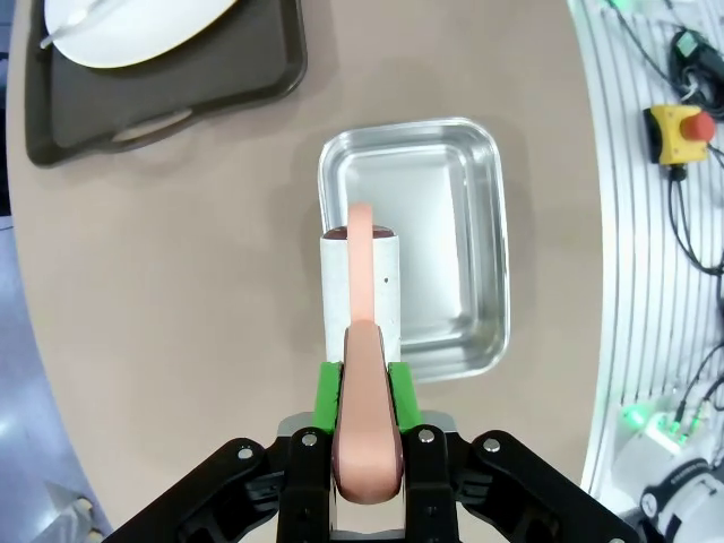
Q1. how far between the small steel pan near (434, 226) and the lint roller near (360, 284)
In m, please. Round it.
A1. Approximately 0.18 m.

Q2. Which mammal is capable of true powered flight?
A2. The bat

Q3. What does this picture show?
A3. A robot gripper with green pads holds a pink-handled lint roller over a table with a shiny metal tray, while a dark tray with a white plate sits in the corner.

Q4. Depth estimate for the lint roller near (360, 284), please. In m, please. Round it.
A4. Roughly 0.17 m from the viewpoint.

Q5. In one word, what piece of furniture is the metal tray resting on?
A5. Table

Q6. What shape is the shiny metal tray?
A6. Rectangular with rounded corners

Q7. Which object lies further away from the lens, the small steel pan near (434, 226) or the spot at (621, 182)?
A7. The spot at (621, 182) is the farther one.

Q8. What's the z-distance of the spot at (387, 115) from the camera? In m, please. Round it.
A8. Close to 0.32 m.

